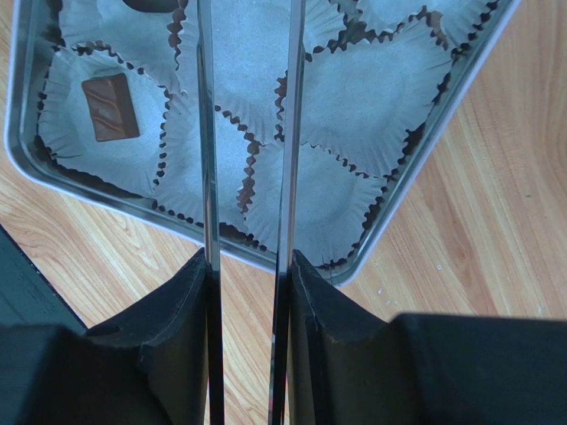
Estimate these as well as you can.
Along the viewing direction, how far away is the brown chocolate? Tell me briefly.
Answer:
Depth: 0.203 m.
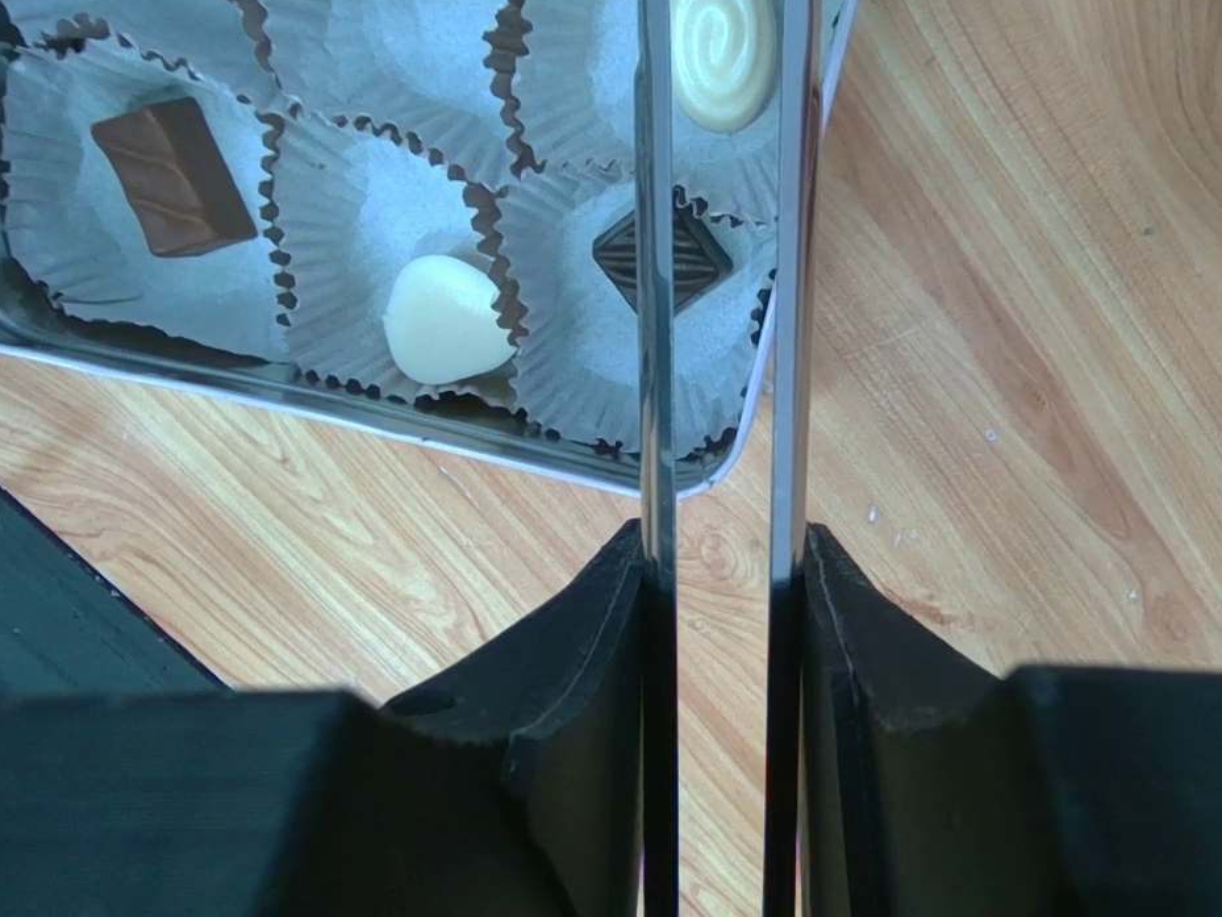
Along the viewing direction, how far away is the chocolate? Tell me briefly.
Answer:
Depth: 0.200 m.
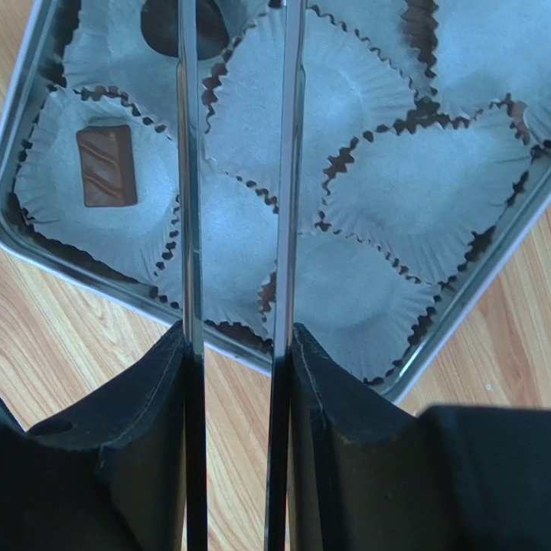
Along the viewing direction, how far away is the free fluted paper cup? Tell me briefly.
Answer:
Depth: 0.192 m.
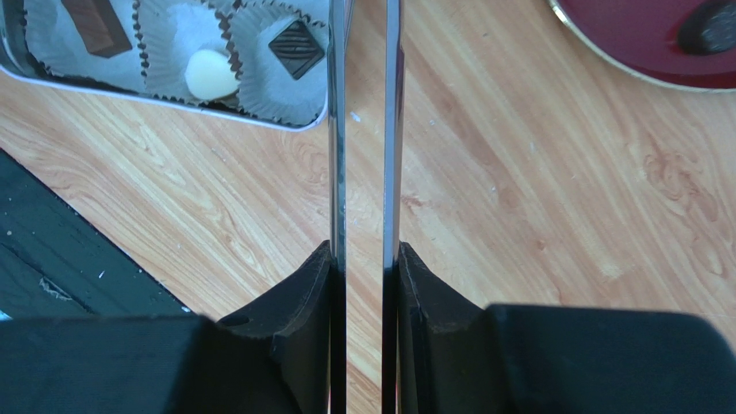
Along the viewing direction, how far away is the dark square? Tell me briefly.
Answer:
Depth: 0.223 m.
